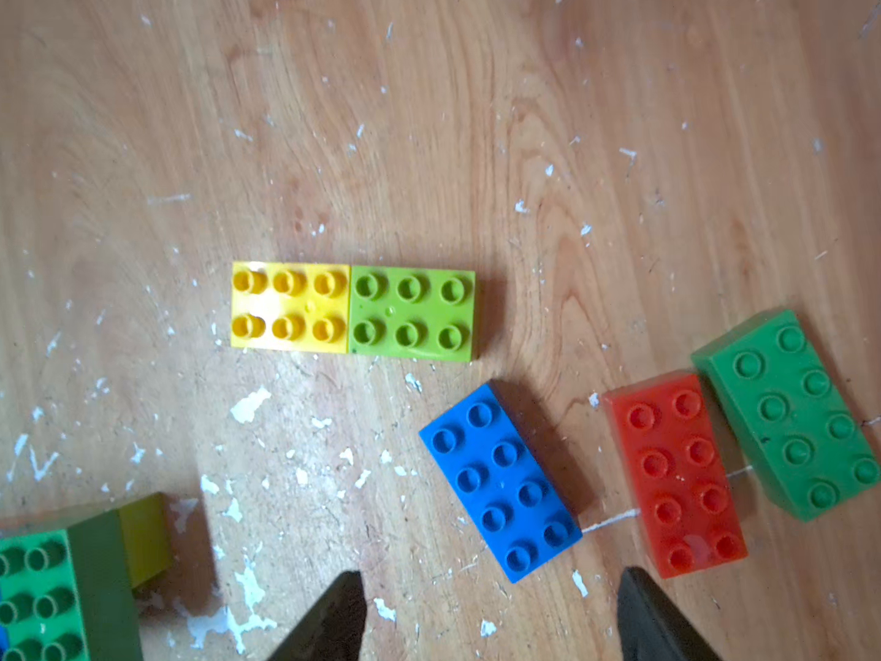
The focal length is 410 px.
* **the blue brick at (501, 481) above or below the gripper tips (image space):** above
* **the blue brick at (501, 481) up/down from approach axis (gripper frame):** 0.02 m down
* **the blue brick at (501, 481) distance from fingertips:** 0.06 m
